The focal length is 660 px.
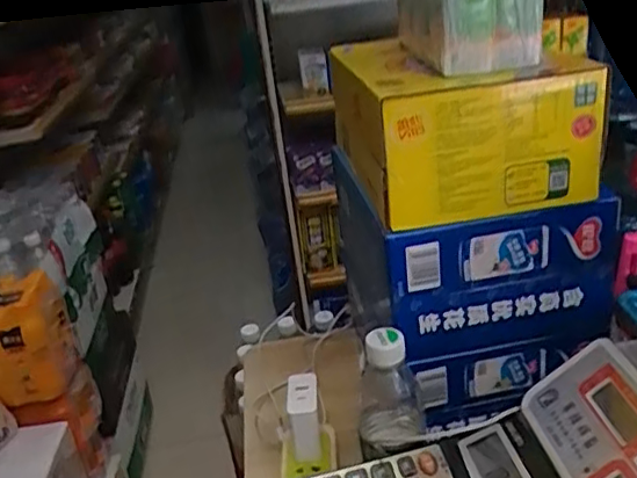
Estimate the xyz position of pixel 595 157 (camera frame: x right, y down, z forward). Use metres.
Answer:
(0.222, -0.065, 0.532)

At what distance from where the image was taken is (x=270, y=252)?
229.4 cm

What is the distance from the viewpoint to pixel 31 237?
1.392 metres

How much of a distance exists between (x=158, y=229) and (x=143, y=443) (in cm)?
94.0

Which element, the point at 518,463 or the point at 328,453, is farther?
the point at 328,453

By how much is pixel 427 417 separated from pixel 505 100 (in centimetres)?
30.1

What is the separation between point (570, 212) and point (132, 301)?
6.953ft

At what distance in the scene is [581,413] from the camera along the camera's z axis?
0.509 m

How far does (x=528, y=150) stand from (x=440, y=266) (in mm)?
118

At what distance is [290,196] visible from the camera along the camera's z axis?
168.8cm

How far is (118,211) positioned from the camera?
7.618ft

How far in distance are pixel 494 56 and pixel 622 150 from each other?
261 mm

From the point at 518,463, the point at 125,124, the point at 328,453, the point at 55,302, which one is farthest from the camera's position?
the point at 125,124

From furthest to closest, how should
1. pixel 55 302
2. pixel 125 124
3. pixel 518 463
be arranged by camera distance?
pixel 125 124 > pixel 55 302 > pixel 518 463

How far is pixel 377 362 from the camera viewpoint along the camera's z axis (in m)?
0.552

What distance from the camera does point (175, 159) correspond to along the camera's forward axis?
2714 millimetres

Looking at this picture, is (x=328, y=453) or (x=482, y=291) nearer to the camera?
(x=482, y=291)

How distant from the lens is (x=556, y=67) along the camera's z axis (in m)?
0.522

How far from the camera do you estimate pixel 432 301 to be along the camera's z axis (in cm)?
57.5

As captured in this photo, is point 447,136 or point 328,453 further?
point 328,453

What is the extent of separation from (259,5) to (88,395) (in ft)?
2.994

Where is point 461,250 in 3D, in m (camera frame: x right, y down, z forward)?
(0.119, 0.009, 0.556)

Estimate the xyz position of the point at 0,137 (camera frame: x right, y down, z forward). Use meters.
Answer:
(-0.728, -0.232, 1.523)
